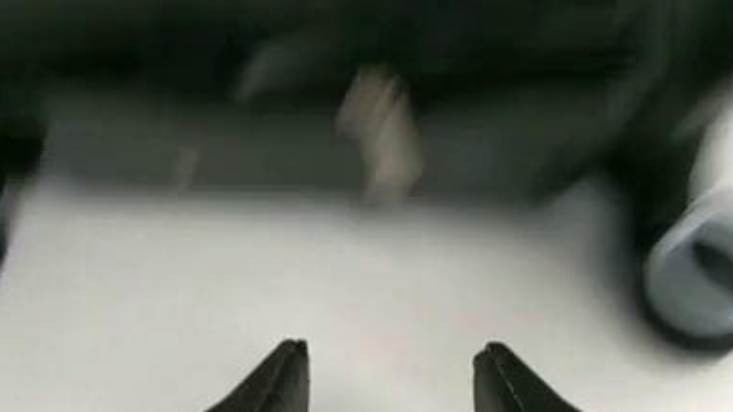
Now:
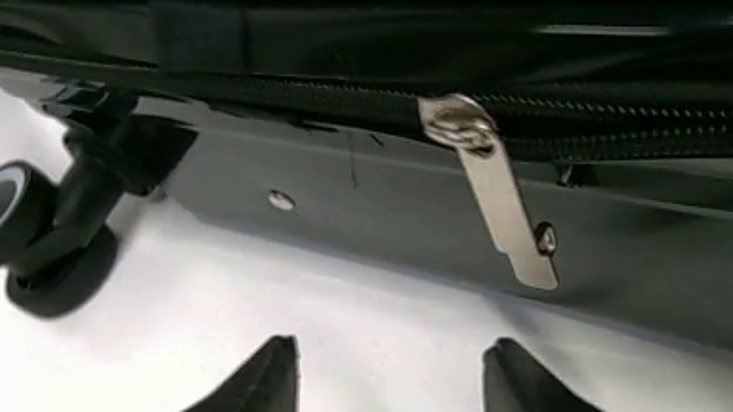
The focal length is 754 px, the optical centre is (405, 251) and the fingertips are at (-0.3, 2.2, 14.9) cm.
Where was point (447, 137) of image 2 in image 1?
[374, 99]
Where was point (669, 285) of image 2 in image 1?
[466, 171]
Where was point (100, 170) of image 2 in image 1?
out of view
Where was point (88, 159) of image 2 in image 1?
out of view
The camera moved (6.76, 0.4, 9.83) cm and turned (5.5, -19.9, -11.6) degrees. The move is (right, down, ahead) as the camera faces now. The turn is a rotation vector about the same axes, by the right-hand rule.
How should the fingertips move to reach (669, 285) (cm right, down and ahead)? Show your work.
Match in image 1: (466, 171)
Lens distortion: small
With the camera's turn undone = (466, 171) rotated by (-5.5, 19.9, 11.6) degrees = (756, 283)
Shift in x = 756 − 669 = 87 px
Pixels from centre = 756 − 405 = 351 px
Depth = (focal length × move right − pixels from centre × move ahead) ÷ shift = (754 × 6.76 − 351 × 9.83) ÷ 87 = (5097.04 − 3450.33) ÷ 87 = 1646.71 ÷ 87 = 18.9 cm
Right of the camera = (x − centre x) × depth ÷ focal length = (669 − 405) × 18.9 ÷ 754 = 6.6 cm
Down from the camera = (y − centre y) × depth ÷ focal length = (285 − 251) × 18.9 ÷ 754 = 0.9 cm
From the fingertips = (right, down, depth) − fingertips = (6.6, 0.9, 18.9) − (-0.3, 2.2, 14.9) = (6.9, -1.3, 4.0) cm
Is that point where the fingertips would close? no
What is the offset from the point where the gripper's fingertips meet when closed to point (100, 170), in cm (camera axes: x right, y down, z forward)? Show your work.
Match in image 1: out of view, so can't triangulate
Depth ≈ 32.0 cm
Right of the camera = (x − centre x) × depth ÷ focal length = (100 − 405) × 32.0 ÷ 754 = -12.9 cm
Down from the camera = (y − centre y) × depth ÷ focal length = (170 − 251) × 32.0 ÷ 754 = -3.4 cm
From the fingertips = (right, down, depth) − fingertips = (-12.9, -3.4, 32.0) − (-0.3, 2.2, 14.9) = (-12.6, -5.6, 17.1) cm
Is that point where the fingertips would close? no
